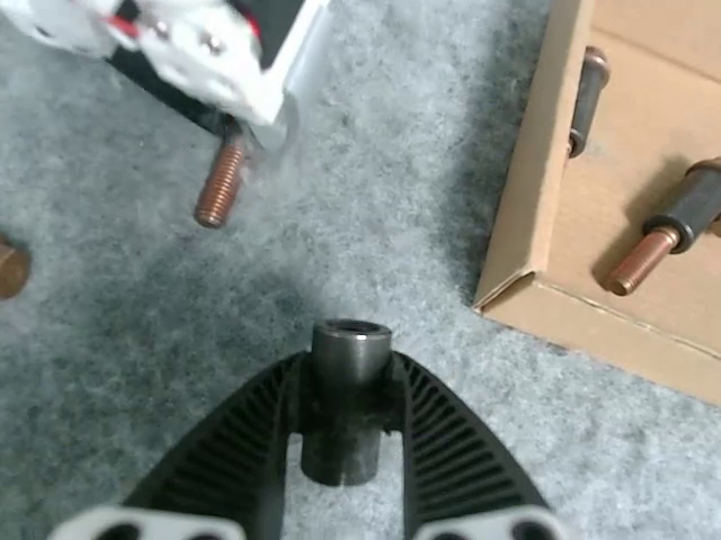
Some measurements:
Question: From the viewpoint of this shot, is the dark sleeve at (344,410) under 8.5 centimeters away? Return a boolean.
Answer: false

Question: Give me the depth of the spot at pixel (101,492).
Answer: 13.3 centimeters, roughly.

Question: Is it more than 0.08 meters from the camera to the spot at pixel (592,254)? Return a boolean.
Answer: true

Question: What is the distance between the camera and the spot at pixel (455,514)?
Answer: Maybe 7.9 centimeters.

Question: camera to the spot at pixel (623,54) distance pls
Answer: I'd estimate 22.6 centimeters.

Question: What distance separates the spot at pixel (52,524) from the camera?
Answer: 12.8 centimeters.

